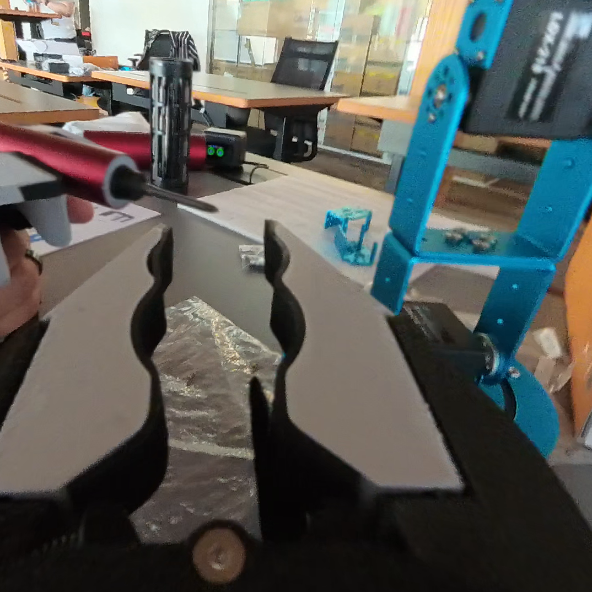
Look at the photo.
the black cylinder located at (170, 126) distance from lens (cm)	56
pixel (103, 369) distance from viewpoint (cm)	8
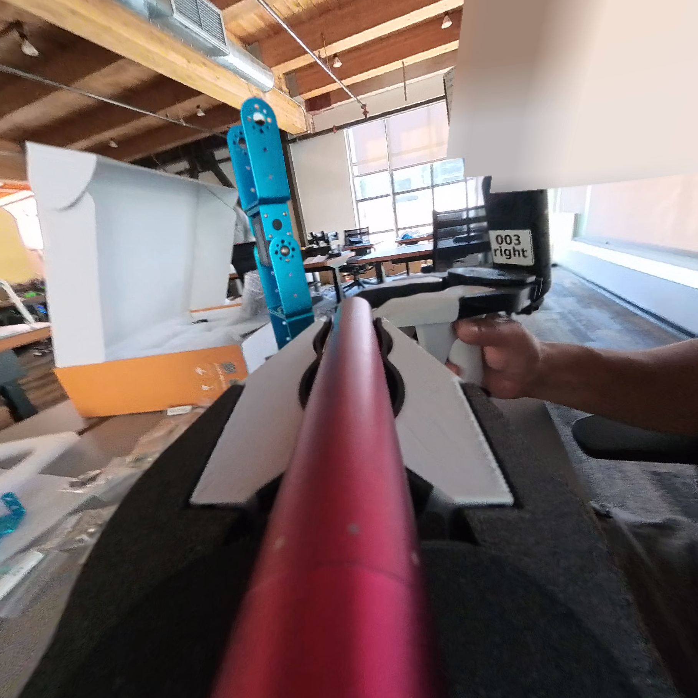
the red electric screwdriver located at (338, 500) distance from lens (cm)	5
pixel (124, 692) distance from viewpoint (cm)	4
